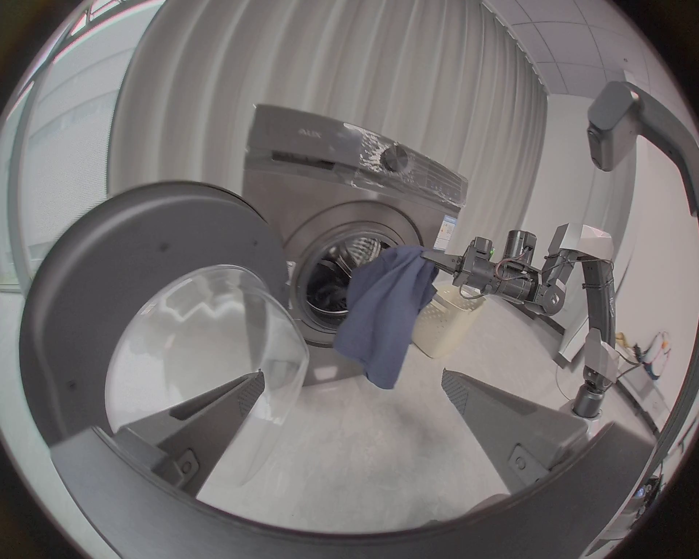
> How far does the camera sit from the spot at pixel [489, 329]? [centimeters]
133.6 cm
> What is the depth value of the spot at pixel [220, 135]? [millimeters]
539 mm
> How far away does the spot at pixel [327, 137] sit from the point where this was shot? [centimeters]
29.9 cm
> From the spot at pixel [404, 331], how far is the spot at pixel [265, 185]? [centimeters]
39.0 cm
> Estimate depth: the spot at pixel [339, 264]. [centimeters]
79.4 cm
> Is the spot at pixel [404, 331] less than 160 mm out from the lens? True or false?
false
